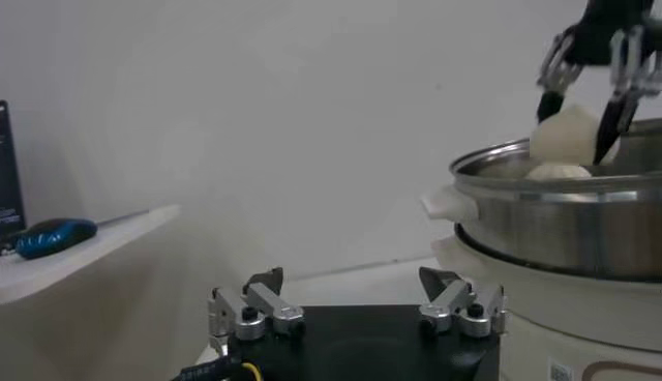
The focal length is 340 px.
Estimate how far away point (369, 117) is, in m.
0.64
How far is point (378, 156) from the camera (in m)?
0.65
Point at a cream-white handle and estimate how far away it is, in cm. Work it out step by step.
Pixel: (449, 205)
Edge pixels: (422, 203), (476, 203)
Size in pixels = 476 - 422 = 54 px
Physical size ≈ 5.6 cm
Distance = focal length * physical size / size in pixels = 340 * 5.6 / 54 = 35.3 cm
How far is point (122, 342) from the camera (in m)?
0.77
